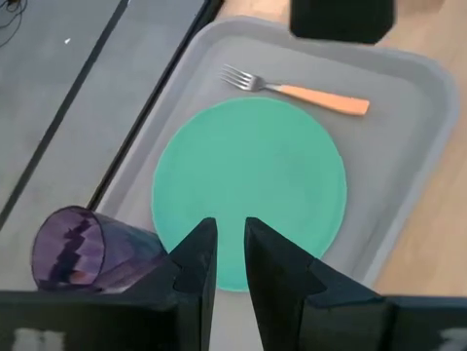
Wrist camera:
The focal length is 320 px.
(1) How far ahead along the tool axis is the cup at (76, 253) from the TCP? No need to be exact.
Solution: About 19 cm along the axis.
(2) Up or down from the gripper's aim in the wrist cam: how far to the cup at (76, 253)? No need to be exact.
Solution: 14 cm down in the tool frame.
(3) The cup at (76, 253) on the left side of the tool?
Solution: Yes
